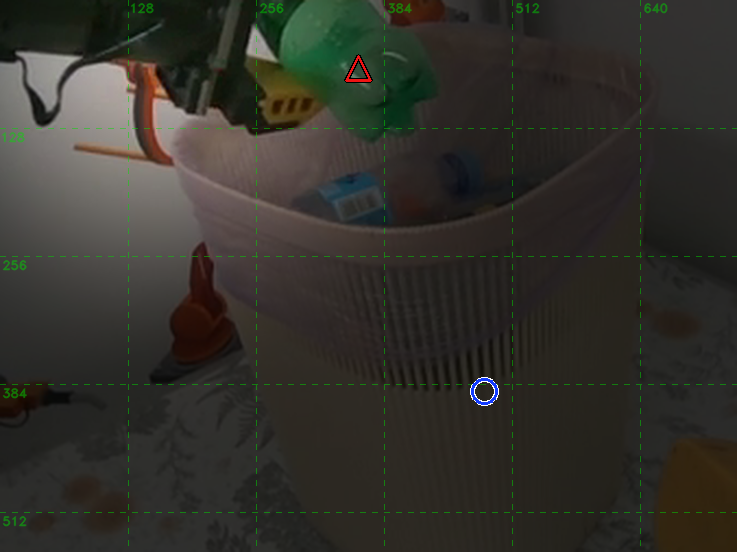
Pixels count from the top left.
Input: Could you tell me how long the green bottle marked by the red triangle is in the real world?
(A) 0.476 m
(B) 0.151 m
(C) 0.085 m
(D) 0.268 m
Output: (C)
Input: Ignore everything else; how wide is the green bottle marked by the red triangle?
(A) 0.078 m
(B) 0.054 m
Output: (B)
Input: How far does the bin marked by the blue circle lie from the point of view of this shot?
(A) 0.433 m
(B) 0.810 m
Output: (A)
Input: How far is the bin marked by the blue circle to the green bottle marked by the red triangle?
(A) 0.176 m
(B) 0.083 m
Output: (A)
